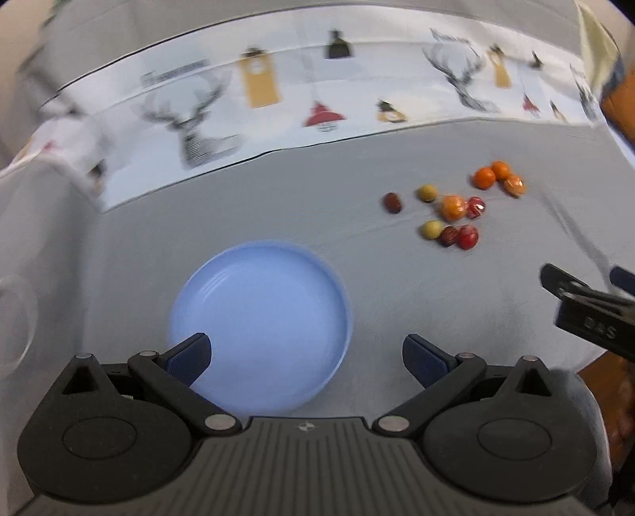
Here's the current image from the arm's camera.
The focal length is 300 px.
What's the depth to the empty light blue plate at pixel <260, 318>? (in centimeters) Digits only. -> 32.0
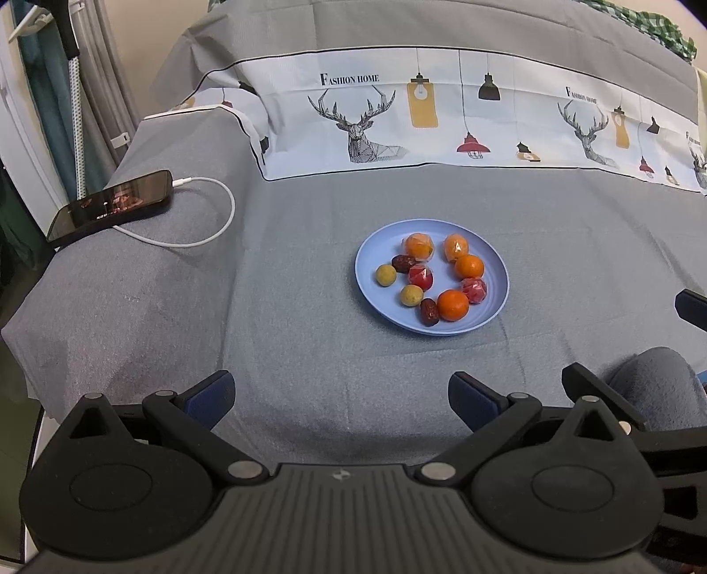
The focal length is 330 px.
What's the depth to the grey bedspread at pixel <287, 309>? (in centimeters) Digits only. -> 40.1
